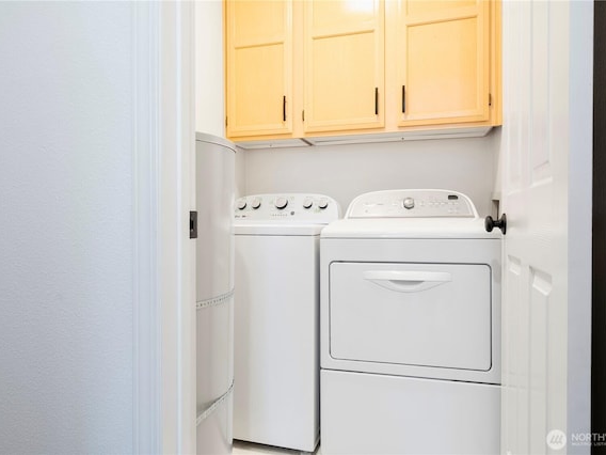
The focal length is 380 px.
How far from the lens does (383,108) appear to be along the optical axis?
1.98m

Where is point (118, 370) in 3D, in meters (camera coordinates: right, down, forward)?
(-0.38, 0.29, 0.78)

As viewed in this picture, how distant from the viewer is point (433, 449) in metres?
1.41

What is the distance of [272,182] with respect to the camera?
8.19 feet

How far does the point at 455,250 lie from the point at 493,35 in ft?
3.70

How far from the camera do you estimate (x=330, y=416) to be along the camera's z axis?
59.7 inches

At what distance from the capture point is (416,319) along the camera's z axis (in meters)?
1.41

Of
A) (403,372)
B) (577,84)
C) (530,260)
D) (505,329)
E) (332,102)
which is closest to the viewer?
(577,84)

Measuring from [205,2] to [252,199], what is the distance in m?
1.08

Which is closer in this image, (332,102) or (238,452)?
(238,452)

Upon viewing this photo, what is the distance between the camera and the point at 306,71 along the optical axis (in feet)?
6.84

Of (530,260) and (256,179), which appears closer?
(530,260)

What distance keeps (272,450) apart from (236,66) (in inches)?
78.4

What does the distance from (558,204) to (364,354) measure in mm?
1028

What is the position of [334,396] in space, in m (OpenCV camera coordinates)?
(0.13, 0.67, 1.51)

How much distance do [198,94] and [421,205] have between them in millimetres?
1308

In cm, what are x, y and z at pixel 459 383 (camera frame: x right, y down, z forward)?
(57, 57, 138)

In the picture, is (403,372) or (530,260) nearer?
(530,260)

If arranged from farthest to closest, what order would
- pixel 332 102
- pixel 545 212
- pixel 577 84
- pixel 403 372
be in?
pixel 332 102
pixel 403 372
pixel 545 212
pixel 577 84

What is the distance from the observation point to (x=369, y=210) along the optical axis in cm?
205

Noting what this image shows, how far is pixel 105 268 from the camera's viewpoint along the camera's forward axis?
0.79 metres

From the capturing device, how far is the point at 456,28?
1865 millimetres

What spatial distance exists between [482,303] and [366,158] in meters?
1.23
